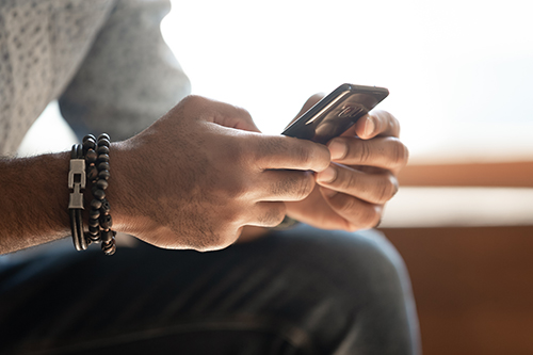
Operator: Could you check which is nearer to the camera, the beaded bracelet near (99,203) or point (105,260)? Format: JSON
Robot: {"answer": "beaded bracelet near (99,203)"}
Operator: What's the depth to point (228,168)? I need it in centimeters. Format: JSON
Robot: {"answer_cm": 31.9}
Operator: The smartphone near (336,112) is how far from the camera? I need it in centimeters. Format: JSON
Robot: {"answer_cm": 33.6}
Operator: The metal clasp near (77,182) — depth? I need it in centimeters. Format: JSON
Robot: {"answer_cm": 31.4}
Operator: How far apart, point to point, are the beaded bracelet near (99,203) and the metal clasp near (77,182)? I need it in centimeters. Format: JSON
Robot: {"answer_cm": 2.0}
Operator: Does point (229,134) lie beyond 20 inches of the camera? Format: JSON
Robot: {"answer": false}
